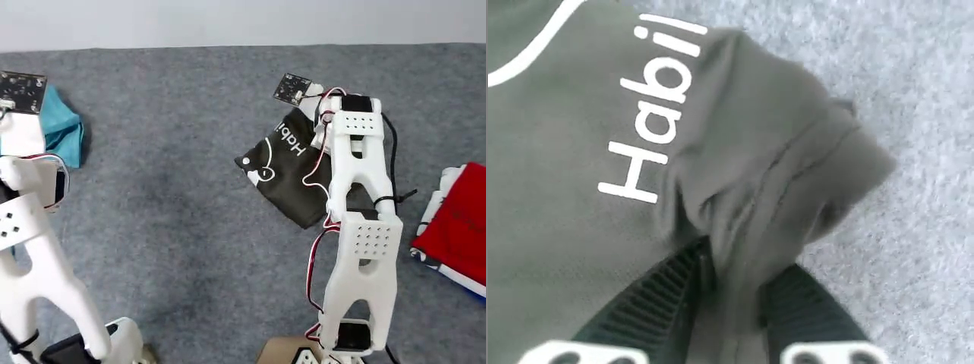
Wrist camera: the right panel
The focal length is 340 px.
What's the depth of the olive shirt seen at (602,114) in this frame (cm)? 14 centimeters
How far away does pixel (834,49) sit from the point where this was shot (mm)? 156 millimeters
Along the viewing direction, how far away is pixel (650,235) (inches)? 5 inches
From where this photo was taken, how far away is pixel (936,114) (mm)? 185 millimeters
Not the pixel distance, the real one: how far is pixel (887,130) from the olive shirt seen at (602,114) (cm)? 14 centimeters
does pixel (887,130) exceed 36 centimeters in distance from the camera No
